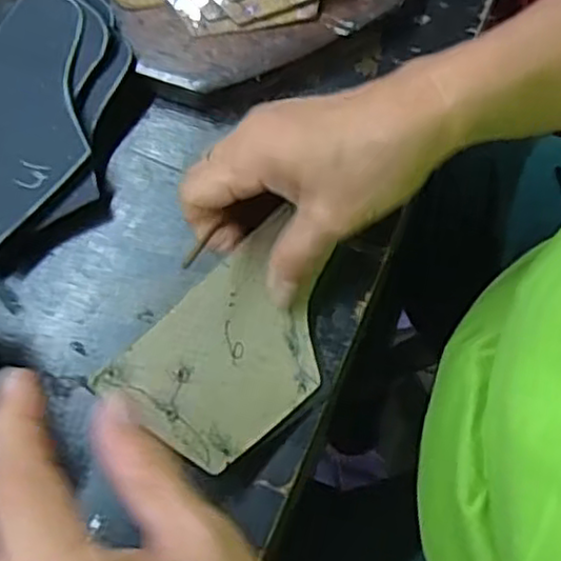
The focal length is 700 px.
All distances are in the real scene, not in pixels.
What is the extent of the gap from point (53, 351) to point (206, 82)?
6.34 inches

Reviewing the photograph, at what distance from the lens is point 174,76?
0.388 m

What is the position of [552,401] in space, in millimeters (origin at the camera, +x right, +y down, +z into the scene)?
(115, 51, 291)

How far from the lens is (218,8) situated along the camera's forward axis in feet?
1.285

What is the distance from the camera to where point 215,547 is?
21.6cm

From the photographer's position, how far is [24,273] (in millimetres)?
378

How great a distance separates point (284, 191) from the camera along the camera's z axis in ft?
1.011

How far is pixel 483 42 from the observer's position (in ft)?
1.023

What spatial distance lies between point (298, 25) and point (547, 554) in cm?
29.1

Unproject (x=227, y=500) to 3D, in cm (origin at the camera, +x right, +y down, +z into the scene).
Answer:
(-2.2, 9.9, 33.0)

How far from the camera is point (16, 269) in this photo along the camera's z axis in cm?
38.0

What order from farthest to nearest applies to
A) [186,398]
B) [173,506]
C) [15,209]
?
[15,209], [186,398], [173,506]

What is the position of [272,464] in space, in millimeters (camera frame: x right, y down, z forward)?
(-2, 85, 337)

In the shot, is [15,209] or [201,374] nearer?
[201,374]

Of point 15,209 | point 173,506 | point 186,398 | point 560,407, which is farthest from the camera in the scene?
point 15,209

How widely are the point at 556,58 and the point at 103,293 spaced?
0.247 m

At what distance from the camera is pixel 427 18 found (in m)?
0.407

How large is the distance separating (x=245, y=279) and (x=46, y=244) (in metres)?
0.118

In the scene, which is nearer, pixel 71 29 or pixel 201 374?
pixel 201 374

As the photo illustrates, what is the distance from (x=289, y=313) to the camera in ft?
1.140

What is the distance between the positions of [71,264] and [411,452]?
2.413 feet

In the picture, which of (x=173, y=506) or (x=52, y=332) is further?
(x=52, y=332)

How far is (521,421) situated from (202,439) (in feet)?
0.470
